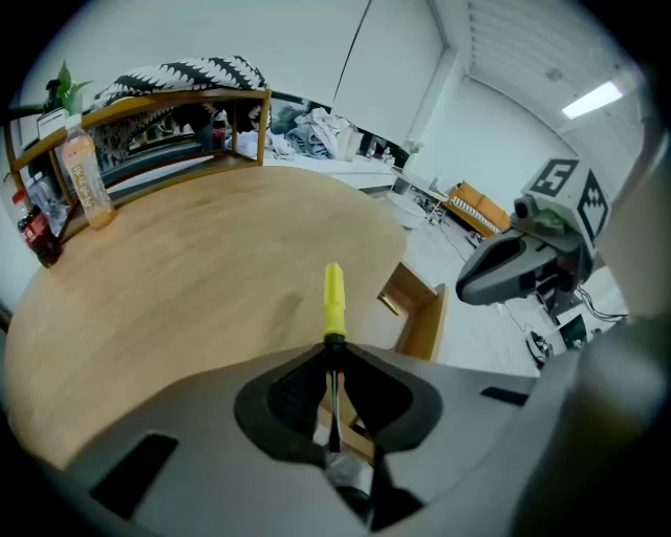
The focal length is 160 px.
Input: Work out which of point [208, 246] and point [377, 124] is closer to the camera.
Output: Point [208, 246].
Input: Range to point [250, 186]? Use feet.
Output: Looks like 1.1 feet.
Input: between point [214, 239] and point [386, 152] which is further from camera
Output: Point [386, 152], it's more distant.
Input: How far is point [420, 197] from me, looking through this camera? Use feet.
Output: The depth is 7.1 feet.
Input: Find the distance between point [429, 222] and the camera. Use feet.
Output: About 6.2 feet from the camera.
Input: Find the real distance, not the image one, between point [386, 152] and point [250, 186]. Use feet.
Output: Straight line: 7.1 feet.
Input: If I drew a straight line from point [420, 197] to point [377, 124], how long would it be? Use feet.
Output: My estimate is 4.2 feet.
